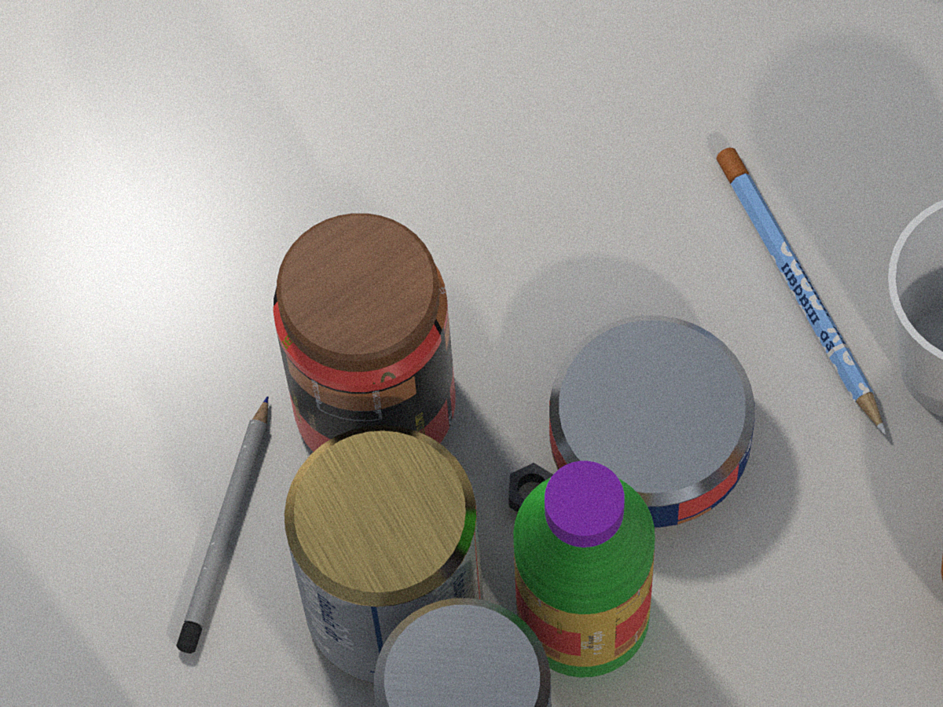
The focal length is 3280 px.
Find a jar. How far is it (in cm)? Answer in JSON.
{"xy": [364, 330], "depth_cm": 126.9}
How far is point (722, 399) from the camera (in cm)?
135.1
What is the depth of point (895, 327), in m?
1.339
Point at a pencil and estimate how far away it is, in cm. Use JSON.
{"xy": [799, 283], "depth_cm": 139.9}
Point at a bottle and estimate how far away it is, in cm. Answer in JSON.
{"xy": [585, 569], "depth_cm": 124.4}
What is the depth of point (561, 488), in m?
1.229
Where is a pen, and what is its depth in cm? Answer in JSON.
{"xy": [223, 531], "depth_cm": 136.4}
